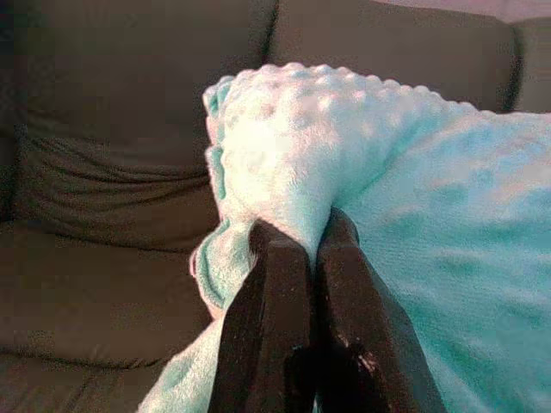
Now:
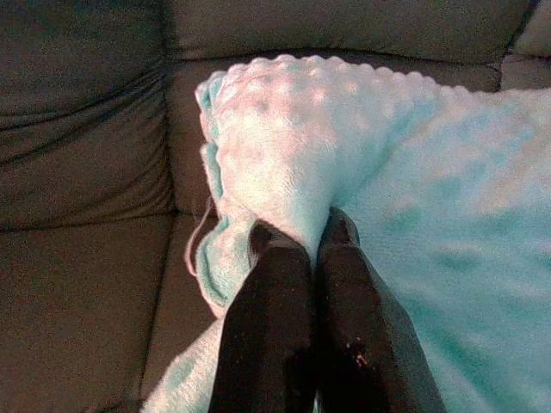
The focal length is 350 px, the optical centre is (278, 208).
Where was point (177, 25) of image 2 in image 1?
hidden
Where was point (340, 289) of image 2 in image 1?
on the gripper
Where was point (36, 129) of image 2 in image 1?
[165, 182]
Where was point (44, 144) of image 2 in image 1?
[166, 192]
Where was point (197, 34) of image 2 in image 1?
hidden
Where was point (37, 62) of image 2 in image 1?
[180, 145]
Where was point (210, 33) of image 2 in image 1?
hidden
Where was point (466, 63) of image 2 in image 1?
hidden
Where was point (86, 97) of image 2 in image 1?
[198, 169]
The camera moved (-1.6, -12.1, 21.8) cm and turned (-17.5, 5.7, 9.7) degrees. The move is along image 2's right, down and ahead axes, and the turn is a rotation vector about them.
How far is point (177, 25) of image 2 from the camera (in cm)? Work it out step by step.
Same point in image 1: hidden, so can't triangulate
Depth by eye ≈ 48.0 cm
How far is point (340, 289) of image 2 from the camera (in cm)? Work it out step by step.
Same point in image 1: it moves with the camera, so can't triangulate
Depth by eye ≈ 6.5 cm
